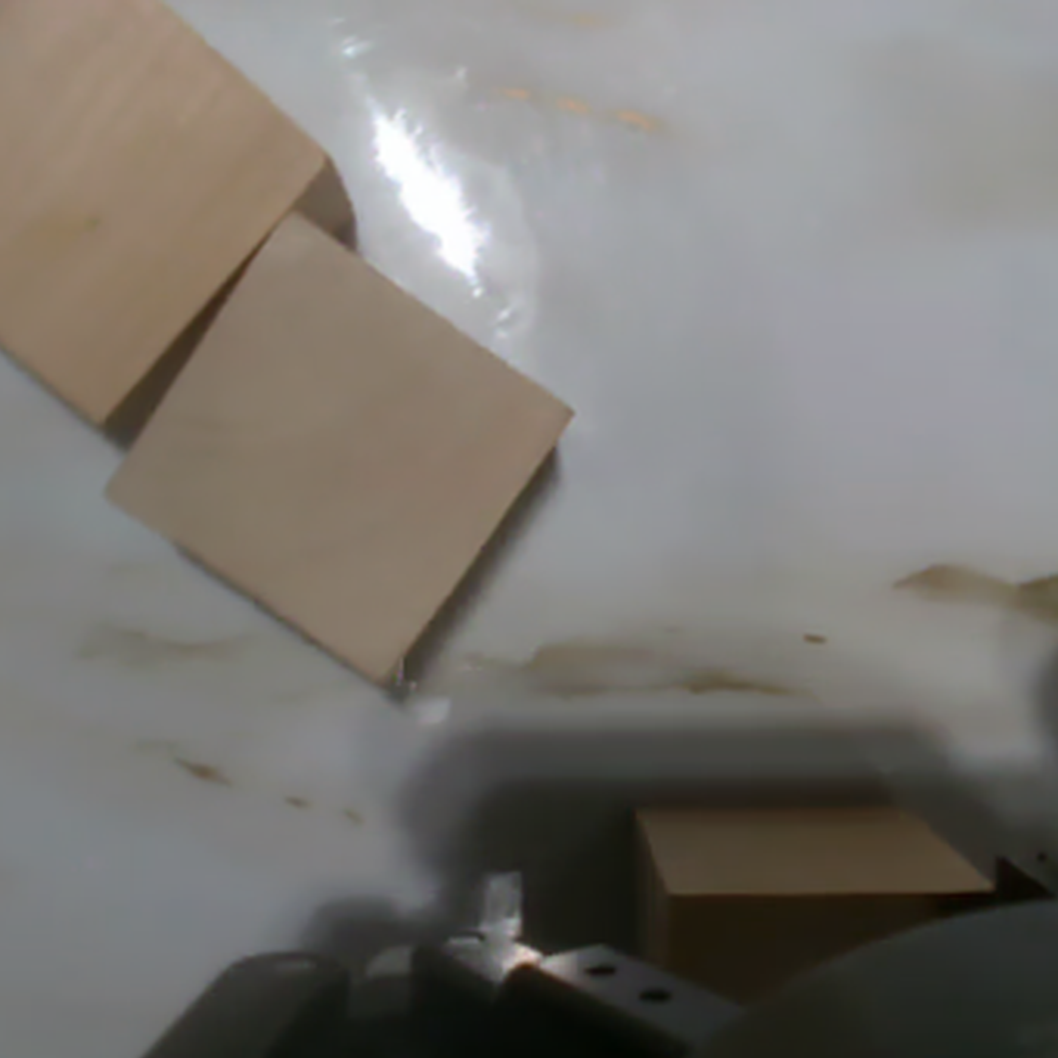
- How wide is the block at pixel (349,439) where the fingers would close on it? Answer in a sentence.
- Measured across, the block at pixel (349,439) comes to 5 centimeters.
